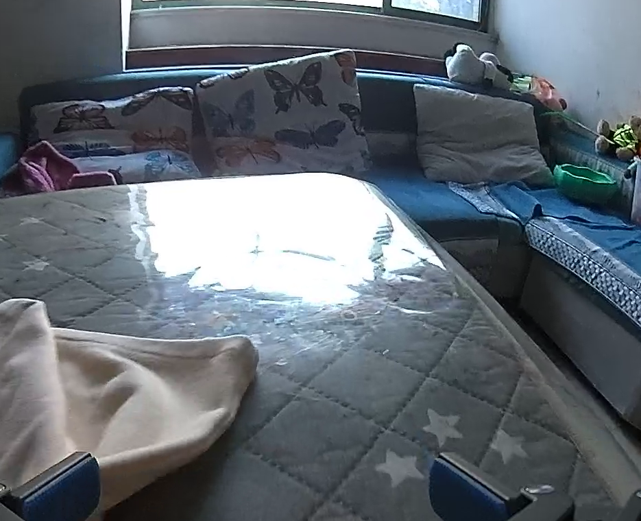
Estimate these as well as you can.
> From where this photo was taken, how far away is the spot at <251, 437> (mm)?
241
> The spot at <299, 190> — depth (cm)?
60
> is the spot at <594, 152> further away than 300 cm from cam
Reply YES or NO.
NO
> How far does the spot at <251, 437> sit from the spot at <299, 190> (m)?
0.40
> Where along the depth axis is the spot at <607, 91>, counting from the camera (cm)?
209
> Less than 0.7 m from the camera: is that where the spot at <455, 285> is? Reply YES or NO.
YES
